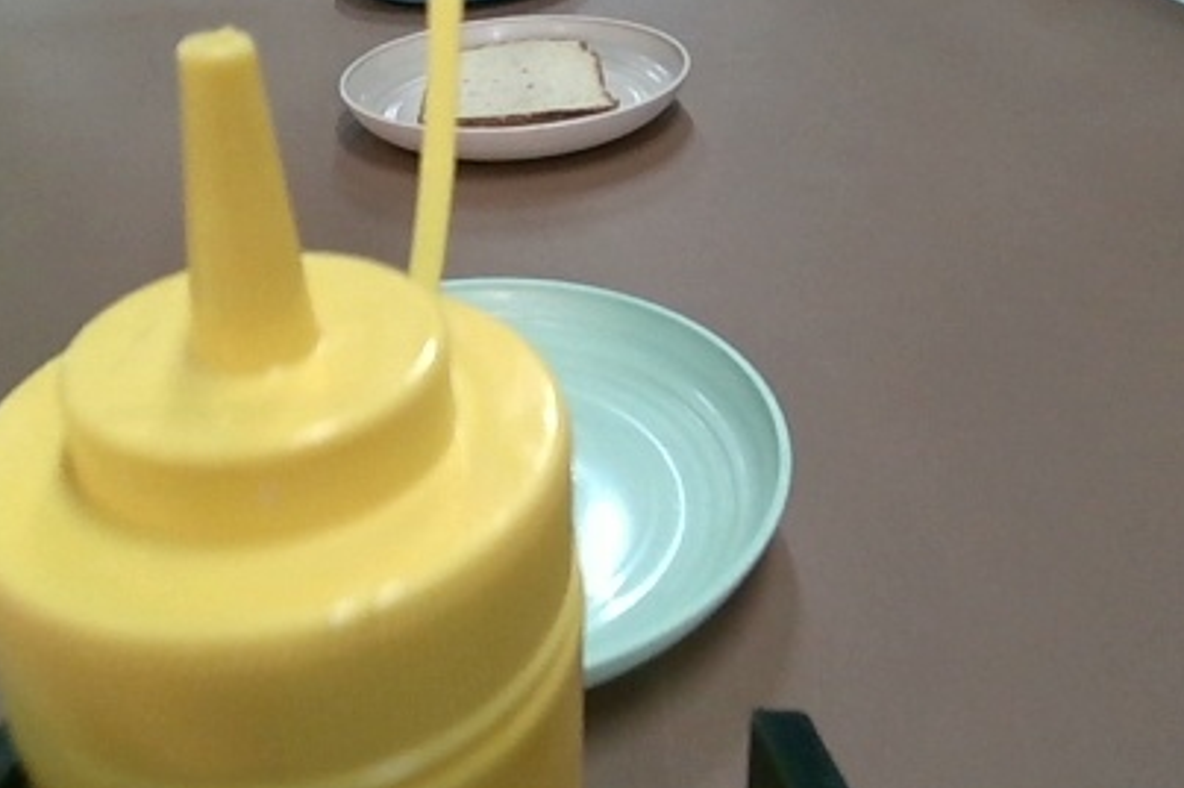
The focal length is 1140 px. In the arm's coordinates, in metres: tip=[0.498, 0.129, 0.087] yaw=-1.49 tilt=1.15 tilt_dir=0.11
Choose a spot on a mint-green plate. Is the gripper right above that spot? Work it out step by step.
Mint-green plate: at (680, 430)
Spot straight below the gripper: (425, 733)
Error right in the picture ≈ 0.064 m
Error up in the picture ≈ 0.187 m
Picture right, in the arm's axes = (cos(yaw), sin(yaw)) = (cos(-1.49), sin(-1.49)) = (0.081, -0.997)
Picture up, in the arm's axes = (-sin(yaw), cos(yaw)) = (0.997, 0.081)
Move = error right × picture right + error up × picture up = 0.064 × (0.081, -0.997) + 0.187 × (0.997, 0.081) = (0.192, -0.049) m
Target = tip + move = (0.498, 0.129) + (0.192, -0.049) = (0.690, 0.080) m
Length of the move = √(0.192² + (-0.049)²) = 0.198 m
Lined up (within 0.02 m)? 0.198 ≥ 0.02, so no
